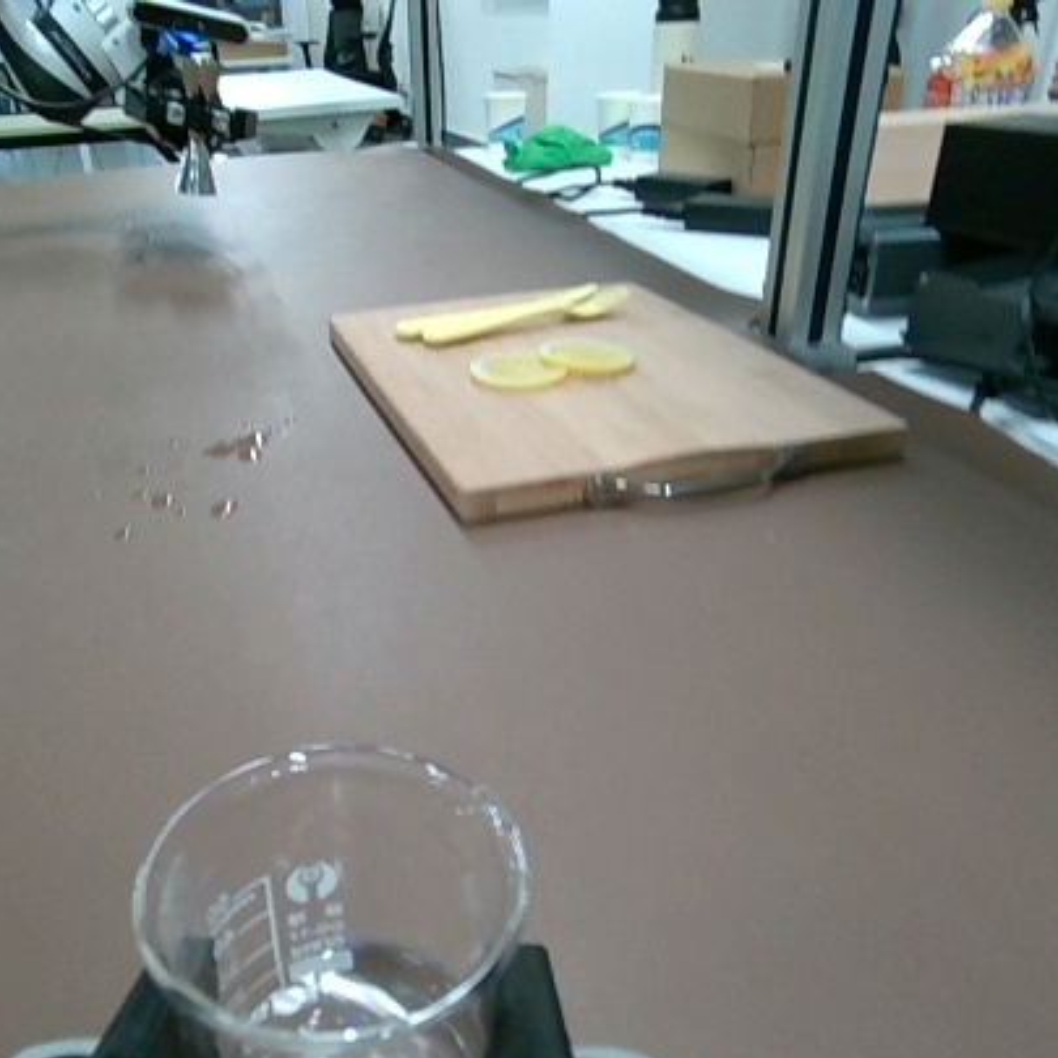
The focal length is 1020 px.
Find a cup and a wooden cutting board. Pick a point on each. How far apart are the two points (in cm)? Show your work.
Cup: pixel (333, 899), depth ≈ 16.5 cm
Wooden cutting board: pixel (711, 403), depth ≈ 54.2 cm
Difference in the image plane ≈ 23.7 cm
Depth difference = 54.2 - 16.5 = 37.7 cm
Straight-line distance = sqrt(difference in the image plane^2 + depth difference^2) = sqrt(23.7^2 + 37.7^2) = 44.5 cm
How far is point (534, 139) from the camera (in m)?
1.441
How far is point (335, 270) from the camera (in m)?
0.926
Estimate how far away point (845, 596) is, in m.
0.399
